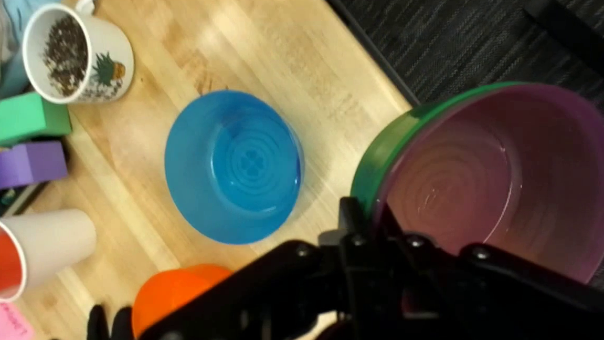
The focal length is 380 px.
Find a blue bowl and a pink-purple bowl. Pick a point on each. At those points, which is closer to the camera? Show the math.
Blue bowl: at (232, 166), depth ≈ 34.8 cm
Pink-purple bowl: at (485, 172), depth ≈ 20.2 cm
Comparison: 20.2 < 34.8
Closer: pink-purple bowl
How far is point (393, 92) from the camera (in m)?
0.29
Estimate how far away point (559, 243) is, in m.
0.19
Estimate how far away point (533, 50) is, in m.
1.07
